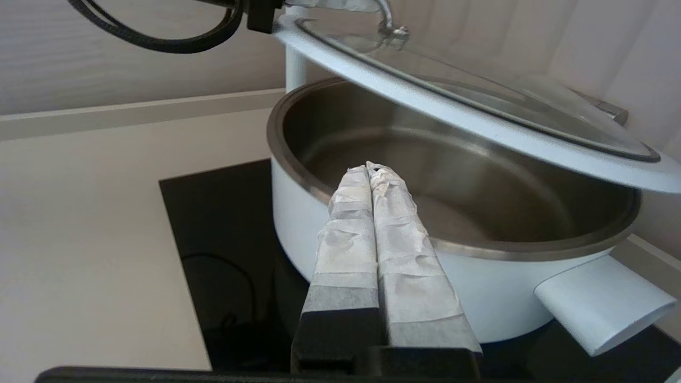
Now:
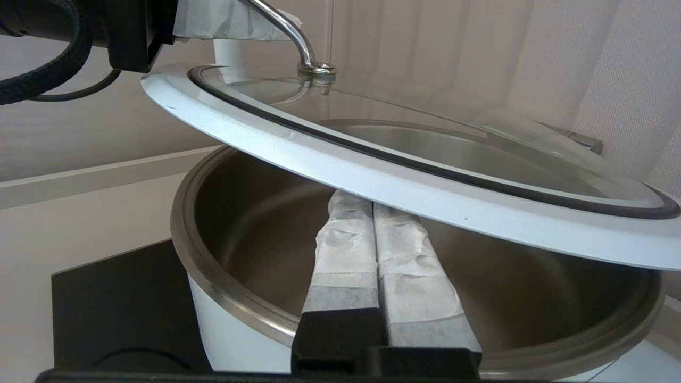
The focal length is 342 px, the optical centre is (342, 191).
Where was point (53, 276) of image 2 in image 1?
[160, 182]
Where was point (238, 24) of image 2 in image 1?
out of view
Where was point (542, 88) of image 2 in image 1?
[584, 57]
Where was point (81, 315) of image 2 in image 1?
[186, 210]
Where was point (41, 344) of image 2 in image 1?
[163, 226]
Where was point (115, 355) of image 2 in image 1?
[216, 239]
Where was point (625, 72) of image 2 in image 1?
[663, 47]
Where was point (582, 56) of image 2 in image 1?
[626, 29]
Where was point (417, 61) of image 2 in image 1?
[470, 22]
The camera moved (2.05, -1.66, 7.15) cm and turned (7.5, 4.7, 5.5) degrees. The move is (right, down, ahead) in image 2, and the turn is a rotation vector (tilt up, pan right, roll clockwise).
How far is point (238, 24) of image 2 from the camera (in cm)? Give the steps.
Same point in image 1: out of view, so can't triangulate
Depth ≈ 19.0 cm
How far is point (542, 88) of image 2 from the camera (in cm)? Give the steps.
Same point in image 1: (584, 57)
Lens distortion: small
With the camera's turn undone = (584, 57) rotated by (-7.5, -4.7, -5.5) degrees = (525, 93)
Disparity in x = 525 - 542 = -17 px
Pixels from centre = 525 - 342 = 183 px
Depth = (focal length · move right - pixels from centre · move ahead) / disparity = (342 · 2.05 - 183 · 7.15) / (-17) = (701.1 - 1308.45) / (-17) = -607.35 / (-17) = 35.7 cm
